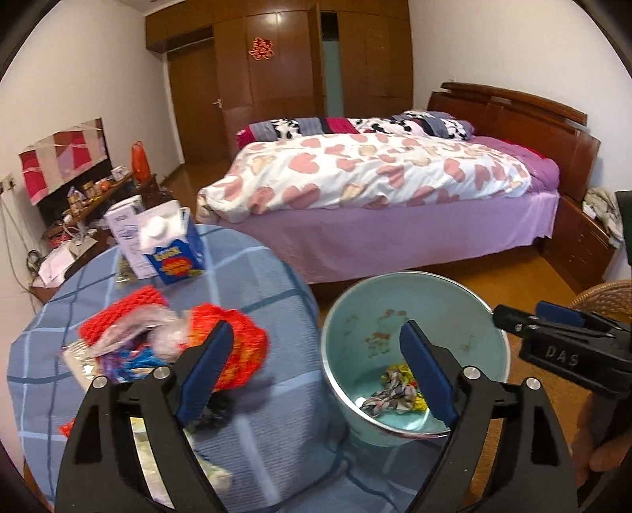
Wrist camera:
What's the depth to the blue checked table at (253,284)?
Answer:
~29.8 centimetres.
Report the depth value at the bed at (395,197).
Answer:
~76.5 centimetres.
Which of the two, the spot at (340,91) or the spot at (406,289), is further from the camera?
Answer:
The spot at (340,91).
